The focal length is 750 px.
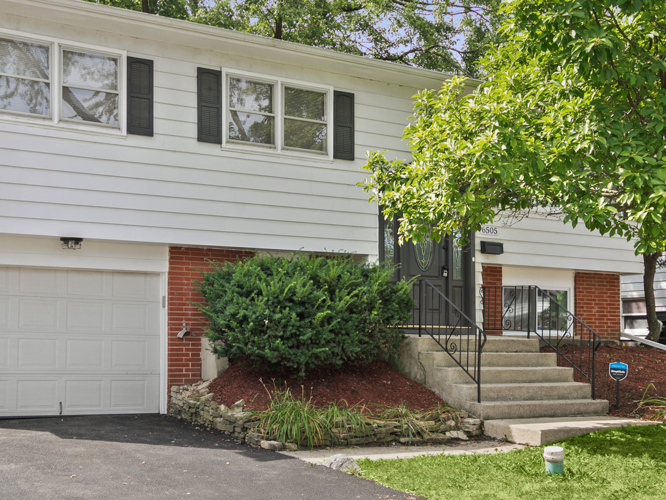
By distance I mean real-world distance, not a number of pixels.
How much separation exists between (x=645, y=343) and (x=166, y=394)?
30.7 feet

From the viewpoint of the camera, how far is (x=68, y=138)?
362 inches

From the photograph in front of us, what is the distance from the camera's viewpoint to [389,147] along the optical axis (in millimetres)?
11847

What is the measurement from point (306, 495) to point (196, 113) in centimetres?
601

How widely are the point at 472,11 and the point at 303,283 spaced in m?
11.2

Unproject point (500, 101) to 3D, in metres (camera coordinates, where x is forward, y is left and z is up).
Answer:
(7.82, -1.72, 1.53)

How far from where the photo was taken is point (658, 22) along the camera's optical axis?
7.23 meters

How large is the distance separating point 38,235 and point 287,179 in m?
3.60

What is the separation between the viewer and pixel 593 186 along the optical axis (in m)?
7.34

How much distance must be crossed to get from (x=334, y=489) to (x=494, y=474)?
1.53 metres

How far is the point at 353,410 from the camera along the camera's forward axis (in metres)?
8.33

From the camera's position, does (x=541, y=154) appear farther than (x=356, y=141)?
No

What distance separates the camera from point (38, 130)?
29.5 ft

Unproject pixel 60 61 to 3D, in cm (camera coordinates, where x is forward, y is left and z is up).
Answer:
(923, 346, 240)

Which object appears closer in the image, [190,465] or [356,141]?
[190,465]

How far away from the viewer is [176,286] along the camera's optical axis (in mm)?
10155

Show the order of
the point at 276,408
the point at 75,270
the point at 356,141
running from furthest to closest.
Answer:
the point at 356,141, the point at 75,270, the point at 276,408

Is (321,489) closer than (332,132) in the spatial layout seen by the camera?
Yes

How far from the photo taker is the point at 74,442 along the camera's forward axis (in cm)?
745

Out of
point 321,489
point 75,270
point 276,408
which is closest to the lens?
point 321,489

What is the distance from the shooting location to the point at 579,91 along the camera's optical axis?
722 cm

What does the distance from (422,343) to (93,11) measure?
5.98m

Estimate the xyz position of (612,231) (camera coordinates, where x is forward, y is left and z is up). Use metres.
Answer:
(7.22, -2.60, 0.17)
